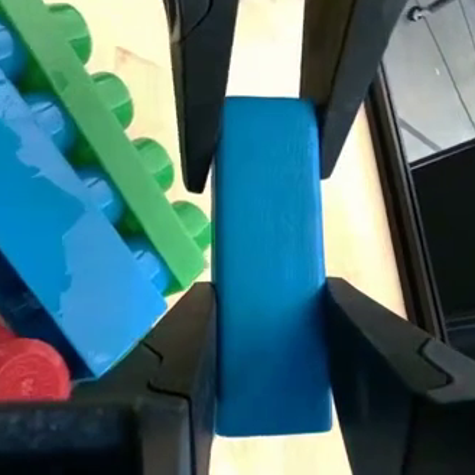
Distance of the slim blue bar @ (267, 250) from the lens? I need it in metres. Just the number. 0.101
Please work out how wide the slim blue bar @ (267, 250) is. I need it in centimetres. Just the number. 2.3
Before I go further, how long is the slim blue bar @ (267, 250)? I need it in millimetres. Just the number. 73
